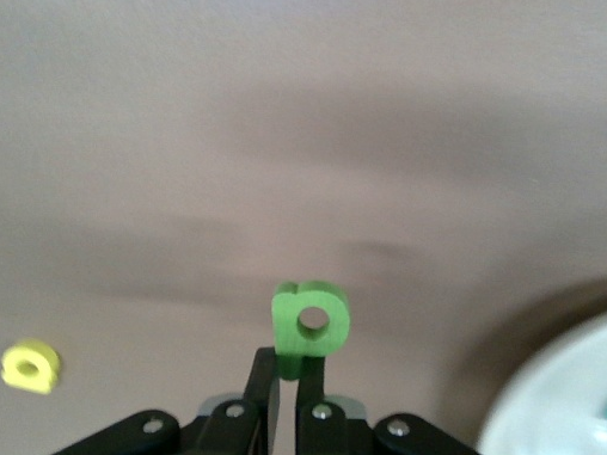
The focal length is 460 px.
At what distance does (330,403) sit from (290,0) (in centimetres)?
15.1

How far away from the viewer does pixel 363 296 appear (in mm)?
233

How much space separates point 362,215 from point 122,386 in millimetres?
163

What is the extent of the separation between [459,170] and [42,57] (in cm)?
18.7

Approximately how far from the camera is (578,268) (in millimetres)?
221

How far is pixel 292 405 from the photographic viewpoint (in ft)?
0.856

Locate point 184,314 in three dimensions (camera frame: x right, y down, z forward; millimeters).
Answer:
(-60, 44, 241)

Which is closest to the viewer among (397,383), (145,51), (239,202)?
(145,51)

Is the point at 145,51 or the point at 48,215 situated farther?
the point at 48,215

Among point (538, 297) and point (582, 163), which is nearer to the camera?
point (582, 163)

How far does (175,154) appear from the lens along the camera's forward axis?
209 mm

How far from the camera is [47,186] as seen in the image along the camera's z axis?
0.218 metres

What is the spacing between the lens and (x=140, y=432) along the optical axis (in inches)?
4.34

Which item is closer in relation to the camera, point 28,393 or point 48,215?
point 48,215

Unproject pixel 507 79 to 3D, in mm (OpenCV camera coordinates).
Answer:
(87, -63, 190)

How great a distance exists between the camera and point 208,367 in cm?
25.3

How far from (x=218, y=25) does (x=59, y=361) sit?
0.634ft

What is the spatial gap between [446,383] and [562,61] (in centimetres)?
17.1

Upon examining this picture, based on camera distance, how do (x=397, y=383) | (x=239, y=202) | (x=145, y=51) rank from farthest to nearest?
1. (x=397, y=383)
2. (x=239, y=202)
3. (x=145, y=51)

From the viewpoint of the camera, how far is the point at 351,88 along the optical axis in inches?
7.67

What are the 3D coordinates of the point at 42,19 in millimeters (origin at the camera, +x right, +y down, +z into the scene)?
(-107, -86, 190)

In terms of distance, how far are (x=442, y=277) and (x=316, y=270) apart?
0.063 m

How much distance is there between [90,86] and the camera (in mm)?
200
